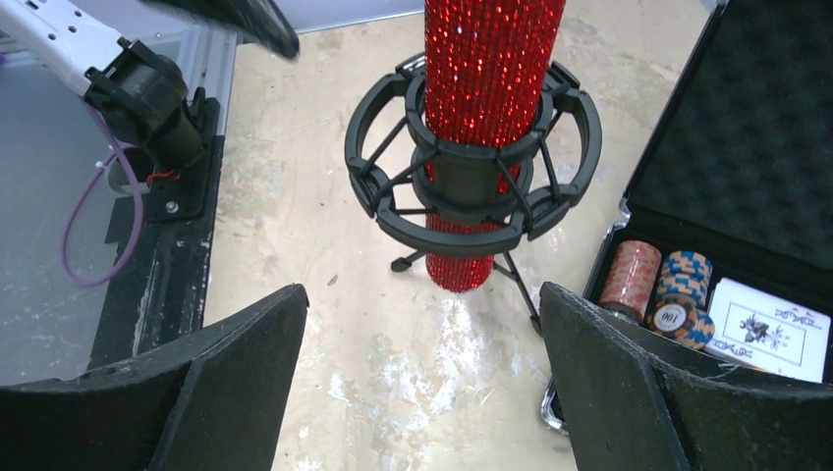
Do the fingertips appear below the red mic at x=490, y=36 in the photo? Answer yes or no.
yes
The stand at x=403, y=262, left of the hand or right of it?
left
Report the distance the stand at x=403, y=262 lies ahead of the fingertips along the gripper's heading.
about 21.0 cm
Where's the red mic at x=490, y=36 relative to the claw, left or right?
right
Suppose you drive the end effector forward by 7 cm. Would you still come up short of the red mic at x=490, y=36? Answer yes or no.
no
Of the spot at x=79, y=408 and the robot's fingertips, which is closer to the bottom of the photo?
the spot at x=79, y=408
